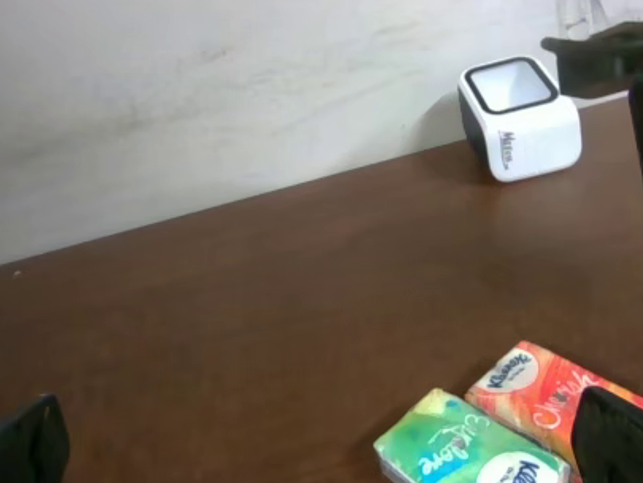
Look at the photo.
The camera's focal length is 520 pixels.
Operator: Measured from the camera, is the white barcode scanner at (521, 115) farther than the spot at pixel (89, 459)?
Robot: yes
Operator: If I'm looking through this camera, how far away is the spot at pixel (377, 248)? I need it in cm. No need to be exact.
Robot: Estimated at 47 centimetres.
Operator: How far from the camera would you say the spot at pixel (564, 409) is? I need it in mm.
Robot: Depth: 250 millimetres.
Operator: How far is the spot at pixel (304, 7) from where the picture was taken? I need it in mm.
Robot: Close to 548 millimetres.
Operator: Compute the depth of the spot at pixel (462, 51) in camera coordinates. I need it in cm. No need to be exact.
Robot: About 58 centimetres from the camera.
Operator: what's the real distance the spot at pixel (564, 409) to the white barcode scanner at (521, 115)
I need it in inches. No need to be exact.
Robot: I'd say 13 inches.
